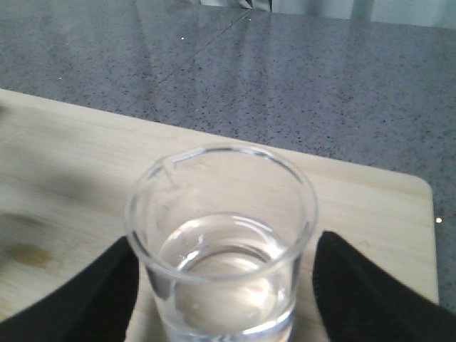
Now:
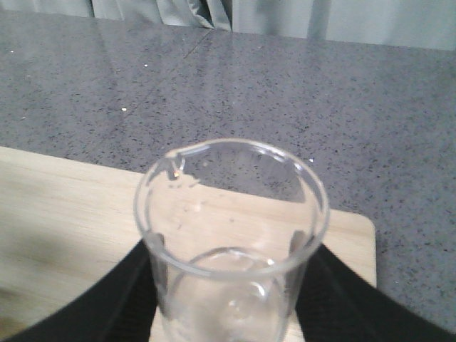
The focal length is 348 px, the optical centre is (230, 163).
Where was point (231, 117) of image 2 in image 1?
[269, 86]
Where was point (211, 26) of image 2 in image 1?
[250, 7]
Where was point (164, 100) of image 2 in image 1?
[199, 68]
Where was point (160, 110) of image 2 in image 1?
[195, 77]
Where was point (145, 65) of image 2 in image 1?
[182, 38]
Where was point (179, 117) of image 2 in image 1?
[214, 84]
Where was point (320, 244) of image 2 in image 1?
on the gripper
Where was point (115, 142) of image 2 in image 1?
[148, 103]
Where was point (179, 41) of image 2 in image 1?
[217, 19]
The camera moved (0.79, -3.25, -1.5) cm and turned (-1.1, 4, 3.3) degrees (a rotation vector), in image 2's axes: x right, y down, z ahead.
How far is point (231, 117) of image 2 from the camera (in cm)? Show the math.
Same point in image 1: (269, 86)
Lens distortion: small
Without the rotation = (269, 86) rotated by (1.1, -4, -3.3) degrees = (240, 78)
Parallax in y = 78 - 117 = -39 px
Pixels from centre = 78 - 163 = -85 px
Depth = (focal length * move down - pixels from centre * move ahead) / parallax = (348 * (-3.25) - (-85) * (-1.5)) / (-39) = (-1131 - 127.5) / (-39) = -1258.5 / (-39) = 32.3 cm
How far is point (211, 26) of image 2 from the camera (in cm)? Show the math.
Same point in image 1: (250, 7)
Lens distortion: small
Without the rotation = (250, 7) rotated by (1.1, -4, -3.3) degrees = (216, -1)
Parallax in y = -1 - 26 = -27 px
Pixels from centre = -1 - 163 = -164 px
Depth = (focal length * move down - pixels from centre * move ahead) / parallax = (348 * (-3.25) - (-164) * (-1.5)) / (-27) = (-1131 - 246) / (-27) = -1377 / (-27) = 51.0 cm
